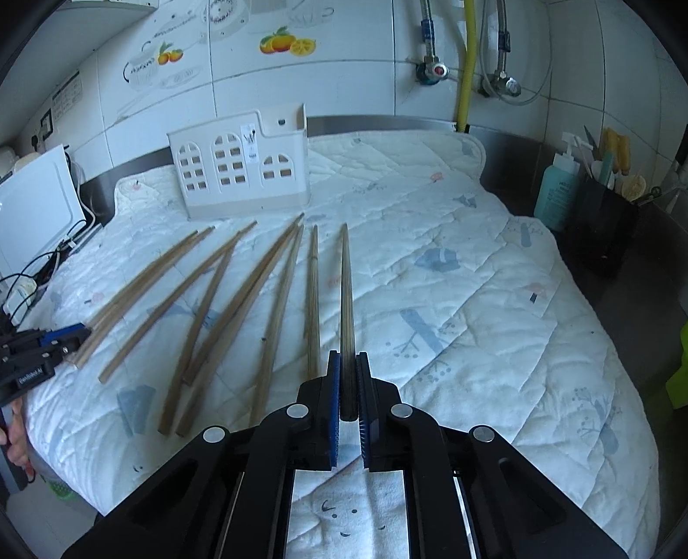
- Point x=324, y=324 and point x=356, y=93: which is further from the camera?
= point x=356, y=93
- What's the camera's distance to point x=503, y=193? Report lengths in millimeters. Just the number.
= 431
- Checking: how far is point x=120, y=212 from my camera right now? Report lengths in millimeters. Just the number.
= 445
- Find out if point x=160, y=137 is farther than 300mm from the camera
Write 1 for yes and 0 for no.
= 1
